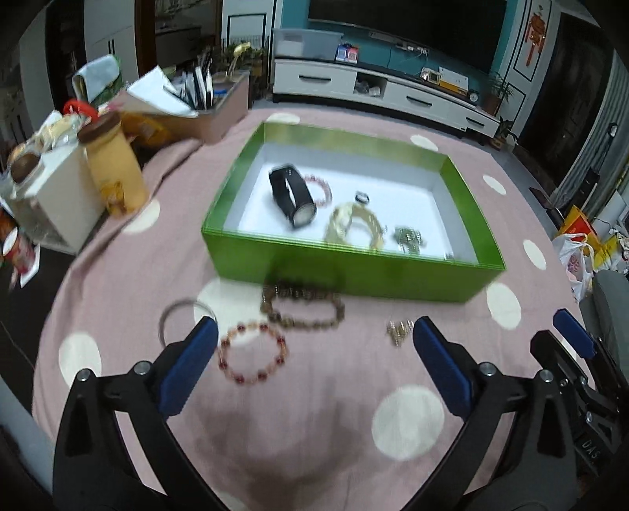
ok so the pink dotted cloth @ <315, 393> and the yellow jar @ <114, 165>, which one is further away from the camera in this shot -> yellow jar
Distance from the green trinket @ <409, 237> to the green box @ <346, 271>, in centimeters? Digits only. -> 12.3
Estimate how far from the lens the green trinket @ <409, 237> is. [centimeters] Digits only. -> 27.5
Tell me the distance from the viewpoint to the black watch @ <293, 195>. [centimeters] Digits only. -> 24.8
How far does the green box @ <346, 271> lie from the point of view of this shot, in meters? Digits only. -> 0.195
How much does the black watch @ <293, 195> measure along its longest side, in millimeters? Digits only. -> 72
